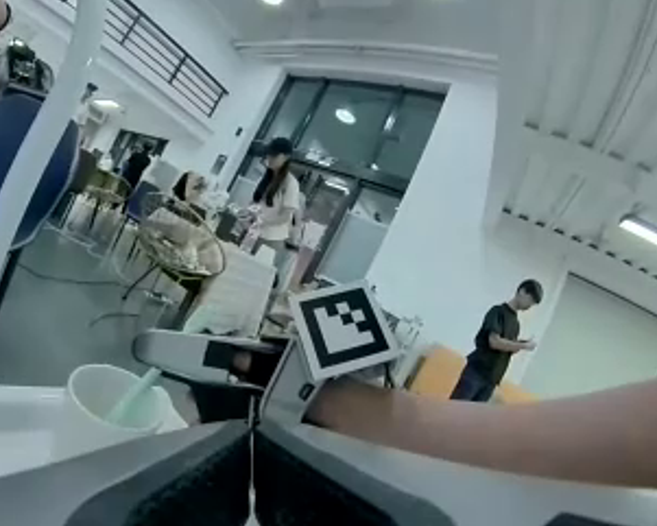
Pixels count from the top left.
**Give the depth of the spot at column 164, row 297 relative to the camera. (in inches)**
87.0

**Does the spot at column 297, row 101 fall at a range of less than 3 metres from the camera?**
no

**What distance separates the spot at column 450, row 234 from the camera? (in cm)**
428.7

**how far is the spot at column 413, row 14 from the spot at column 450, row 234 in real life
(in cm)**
343.5

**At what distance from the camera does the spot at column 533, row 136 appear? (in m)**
2.482

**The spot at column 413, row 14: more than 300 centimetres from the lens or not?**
yes

